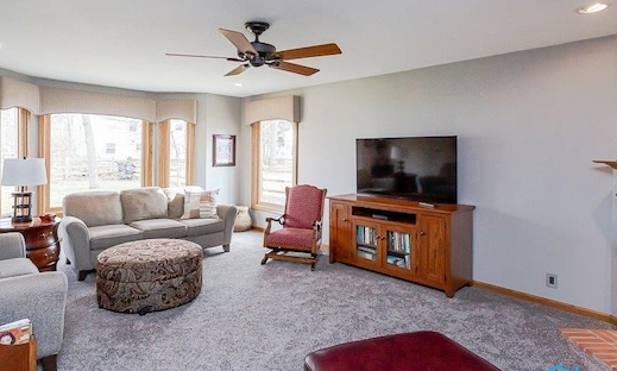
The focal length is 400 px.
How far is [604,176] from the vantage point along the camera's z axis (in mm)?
3489

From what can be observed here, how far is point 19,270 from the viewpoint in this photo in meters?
2.75

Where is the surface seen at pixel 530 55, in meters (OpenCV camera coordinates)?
(2.03, -1.19, 3.84)

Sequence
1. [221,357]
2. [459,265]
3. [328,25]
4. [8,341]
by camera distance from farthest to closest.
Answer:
[459,265] > [328,25] > [221,357] > [8,341]

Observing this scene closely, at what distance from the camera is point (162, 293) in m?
3.28

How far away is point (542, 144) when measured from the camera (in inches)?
150

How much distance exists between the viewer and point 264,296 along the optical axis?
3754 millimetres

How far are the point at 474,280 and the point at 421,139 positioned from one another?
62.3 inches

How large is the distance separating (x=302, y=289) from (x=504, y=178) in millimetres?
2267

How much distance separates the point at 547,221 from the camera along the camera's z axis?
3792 mm

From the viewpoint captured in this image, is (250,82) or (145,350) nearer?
(145,350)

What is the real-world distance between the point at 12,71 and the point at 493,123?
18.3 ft

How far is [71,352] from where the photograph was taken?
2547 millimetres

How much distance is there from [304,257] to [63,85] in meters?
4.08

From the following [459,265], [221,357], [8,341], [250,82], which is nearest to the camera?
[8,341]

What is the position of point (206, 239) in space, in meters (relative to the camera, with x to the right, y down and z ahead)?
(-1.34, 0.71, 5.11)

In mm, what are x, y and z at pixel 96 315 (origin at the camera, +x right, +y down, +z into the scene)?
(-1745, 1073, 3150)

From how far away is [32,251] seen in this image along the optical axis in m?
3.58

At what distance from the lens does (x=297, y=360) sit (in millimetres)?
2600

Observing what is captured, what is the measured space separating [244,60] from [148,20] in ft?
2.57

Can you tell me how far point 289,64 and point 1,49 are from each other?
9.51 ft

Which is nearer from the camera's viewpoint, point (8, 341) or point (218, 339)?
point (8, 341)

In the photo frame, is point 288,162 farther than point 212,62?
Yes
